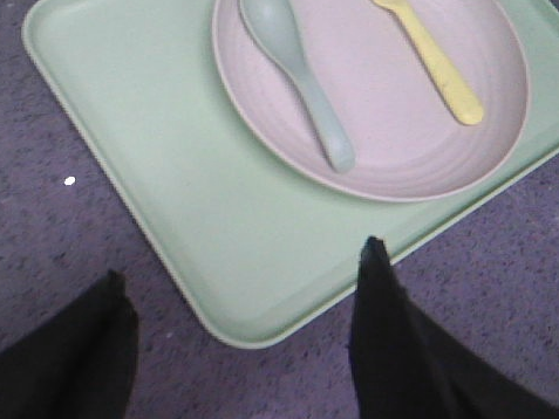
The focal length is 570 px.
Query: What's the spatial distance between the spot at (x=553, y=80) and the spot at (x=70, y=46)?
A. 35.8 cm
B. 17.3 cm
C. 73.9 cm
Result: A.
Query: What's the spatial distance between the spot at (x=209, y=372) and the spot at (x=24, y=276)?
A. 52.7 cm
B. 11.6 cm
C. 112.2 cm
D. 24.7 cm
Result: B.
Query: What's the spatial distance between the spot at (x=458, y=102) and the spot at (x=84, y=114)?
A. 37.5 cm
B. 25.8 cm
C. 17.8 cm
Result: B.
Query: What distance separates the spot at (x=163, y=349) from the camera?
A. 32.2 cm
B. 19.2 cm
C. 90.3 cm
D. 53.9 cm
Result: A.
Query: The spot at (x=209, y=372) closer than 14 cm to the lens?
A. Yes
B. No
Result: B.
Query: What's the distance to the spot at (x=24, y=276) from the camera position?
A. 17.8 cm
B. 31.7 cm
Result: B.
